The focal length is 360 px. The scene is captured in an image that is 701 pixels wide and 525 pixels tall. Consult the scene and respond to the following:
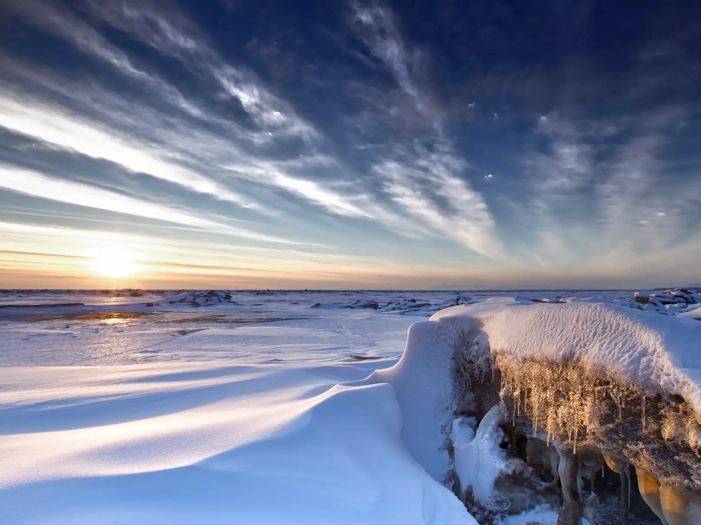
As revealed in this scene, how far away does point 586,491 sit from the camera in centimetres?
259

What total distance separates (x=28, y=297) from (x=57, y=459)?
53.9 m

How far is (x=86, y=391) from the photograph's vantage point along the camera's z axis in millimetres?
4324

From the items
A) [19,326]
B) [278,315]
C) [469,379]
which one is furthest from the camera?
[278,315]

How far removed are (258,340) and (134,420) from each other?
7959 millimetres

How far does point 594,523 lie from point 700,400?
1.44 metres

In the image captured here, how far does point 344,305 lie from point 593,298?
25.1 metres

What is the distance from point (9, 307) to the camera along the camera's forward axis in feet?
77.9

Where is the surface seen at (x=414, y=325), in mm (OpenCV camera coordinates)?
(658, 655, 3610)

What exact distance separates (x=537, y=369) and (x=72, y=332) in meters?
15.6

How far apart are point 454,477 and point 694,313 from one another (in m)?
2.17

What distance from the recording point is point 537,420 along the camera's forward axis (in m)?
2.60

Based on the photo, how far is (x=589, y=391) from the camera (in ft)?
7.22

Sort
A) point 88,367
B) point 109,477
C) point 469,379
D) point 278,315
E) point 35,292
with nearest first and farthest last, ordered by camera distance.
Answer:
point 109,477, point 469,379, point 88,367, point 278,315, point 35,292

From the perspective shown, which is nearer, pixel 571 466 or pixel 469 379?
pixel 571 466

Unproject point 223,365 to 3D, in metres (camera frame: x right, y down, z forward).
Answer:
(-2.07, 1.71, 5.98)

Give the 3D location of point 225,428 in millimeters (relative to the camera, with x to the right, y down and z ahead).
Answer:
(-906, 1222, 2648)

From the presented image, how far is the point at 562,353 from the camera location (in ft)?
7.71

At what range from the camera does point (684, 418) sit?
1799mm

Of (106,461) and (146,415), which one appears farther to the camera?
(146,415)

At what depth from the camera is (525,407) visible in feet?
8.84

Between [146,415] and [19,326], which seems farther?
[19,326]

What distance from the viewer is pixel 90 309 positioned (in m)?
23.4
